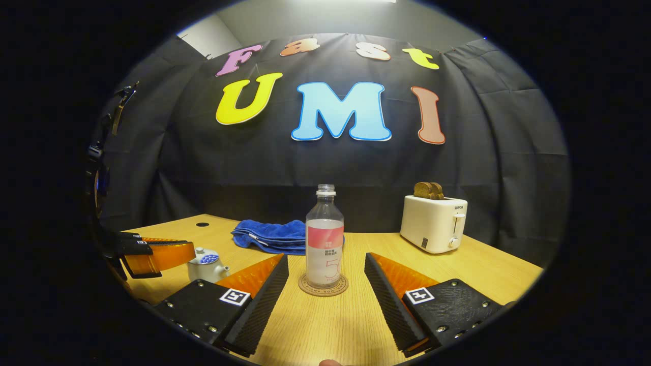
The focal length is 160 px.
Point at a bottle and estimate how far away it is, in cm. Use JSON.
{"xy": [324, 219], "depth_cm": 23.1}
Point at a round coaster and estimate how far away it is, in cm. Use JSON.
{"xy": [337, 288], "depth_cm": 24.1}
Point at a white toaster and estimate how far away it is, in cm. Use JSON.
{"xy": [433, 216], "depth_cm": 35.0}
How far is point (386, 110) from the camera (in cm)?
53.4
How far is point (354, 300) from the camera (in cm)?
21.0
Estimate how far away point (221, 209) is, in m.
0.602
